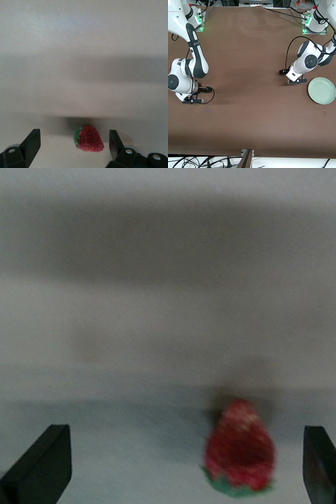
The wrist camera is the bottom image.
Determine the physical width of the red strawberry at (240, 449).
The red strawberry at (240, 449): about 1.1 in.
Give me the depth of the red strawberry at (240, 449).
Somewhere near 6.1 in.
